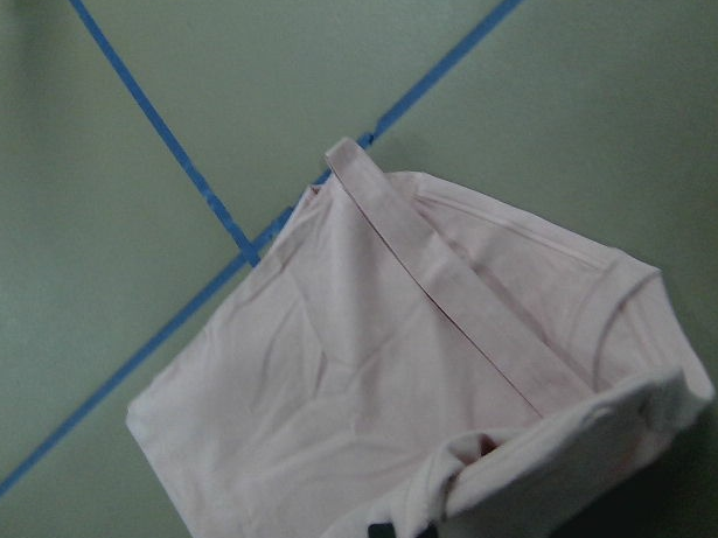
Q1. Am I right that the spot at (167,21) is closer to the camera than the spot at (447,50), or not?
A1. No.

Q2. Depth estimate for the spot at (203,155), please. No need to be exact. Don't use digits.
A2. Forty-three centimetres.

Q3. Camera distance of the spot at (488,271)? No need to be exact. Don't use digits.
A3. Thirty-five centimetres.

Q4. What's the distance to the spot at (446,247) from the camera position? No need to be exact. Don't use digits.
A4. Thirty-six centimetres.

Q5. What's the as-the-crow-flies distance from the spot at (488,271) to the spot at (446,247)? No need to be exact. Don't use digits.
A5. Three centimetres.

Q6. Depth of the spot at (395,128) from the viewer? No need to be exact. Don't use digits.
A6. Thirty-eight centimetres.

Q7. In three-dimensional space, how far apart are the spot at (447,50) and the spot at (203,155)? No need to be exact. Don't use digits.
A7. Twenty-one centimetres.

